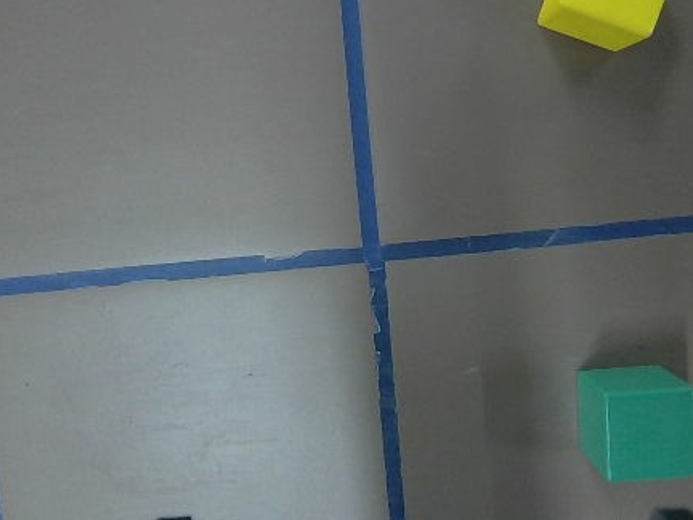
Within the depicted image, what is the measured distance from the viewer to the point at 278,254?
42.9 centimetres

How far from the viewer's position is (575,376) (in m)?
0.437

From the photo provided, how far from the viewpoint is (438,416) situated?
0.439 m

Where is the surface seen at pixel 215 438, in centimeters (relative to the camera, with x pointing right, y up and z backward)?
(-7.7, -10.6, -44.1)

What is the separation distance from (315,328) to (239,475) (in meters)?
0.100

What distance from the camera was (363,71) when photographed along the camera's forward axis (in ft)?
1.370

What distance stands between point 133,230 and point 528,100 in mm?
236

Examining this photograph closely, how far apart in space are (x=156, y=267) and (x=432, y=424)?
18.6 cm

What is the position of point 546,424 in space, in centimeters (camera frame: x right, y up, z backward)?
(11.9, -9.8, -44.0)

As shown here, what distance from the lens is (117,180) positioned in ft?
1.391

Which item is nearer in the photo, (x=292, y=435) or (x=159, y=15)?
(x=159, y=15)

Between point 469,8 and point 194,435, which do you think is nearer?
point 469,8

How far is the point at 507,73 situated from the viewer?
16.45 inches

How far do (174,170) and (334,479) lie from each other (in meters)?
0.204

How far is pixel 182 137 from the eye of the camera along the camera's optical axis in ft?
1.383

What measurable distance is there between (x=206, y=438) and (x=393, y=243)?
160mm

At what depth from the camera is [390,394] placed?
0.438m

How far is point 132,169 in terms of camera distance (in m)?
0.423

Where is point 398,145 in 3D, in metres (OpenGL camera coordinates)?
(0.030, 0.065, -0.422)

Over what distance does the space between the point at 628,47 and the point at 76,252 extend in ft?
1.095

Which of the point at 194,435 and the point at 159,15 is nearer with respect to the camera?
the point at 159,15
